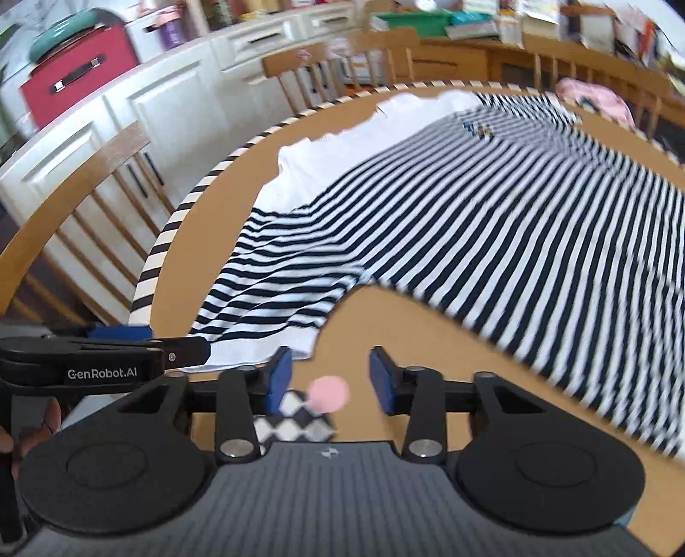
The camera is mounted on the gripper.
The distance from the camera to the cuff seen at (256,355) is nine inches.
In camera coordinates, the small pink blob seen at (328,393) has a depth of eight inches.
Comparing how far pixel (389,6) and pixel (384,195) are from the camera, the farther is pixel (389,6).
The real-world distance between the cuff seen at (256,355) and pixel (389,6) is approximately sixty-four inches.
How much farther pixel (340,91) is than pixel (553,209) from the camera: thirty-nine inches.
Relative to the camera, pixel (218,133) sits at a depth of forty-one inches.
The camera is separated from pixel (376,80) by forty-three inches.
